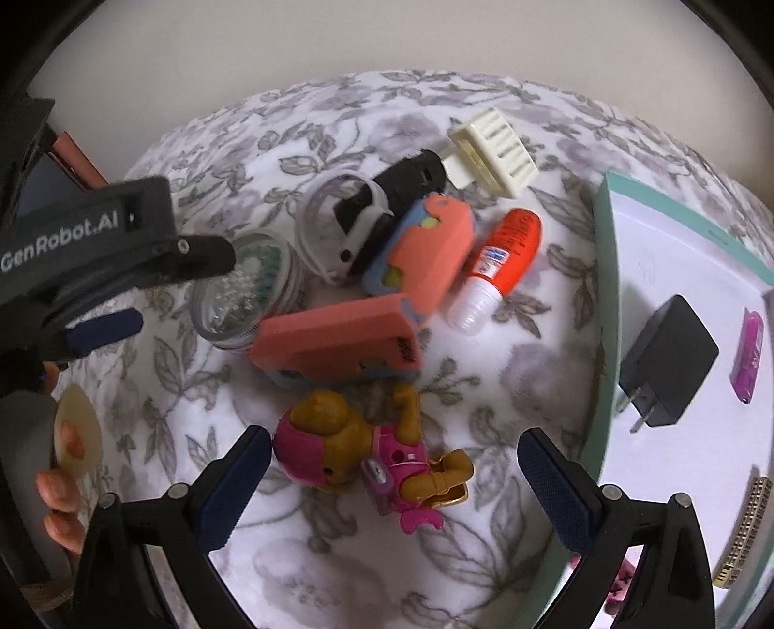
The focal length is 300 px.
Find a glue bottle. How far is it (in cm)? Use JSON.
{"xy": [503, 264], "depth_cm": 12.8}
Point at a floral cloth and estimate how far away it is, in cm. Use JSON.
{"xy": [484, 402], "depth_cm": 12.9}
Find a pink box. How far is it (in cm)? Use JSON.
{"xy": [339, 339], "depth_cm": 11.0}
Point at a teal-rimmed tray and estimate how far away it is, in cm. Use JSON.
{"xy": [602, 271], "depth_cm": 12.7}
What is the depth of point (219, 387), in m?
0.155
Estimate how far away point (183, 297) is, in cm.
18.8
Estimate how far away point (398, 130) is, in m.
0.204
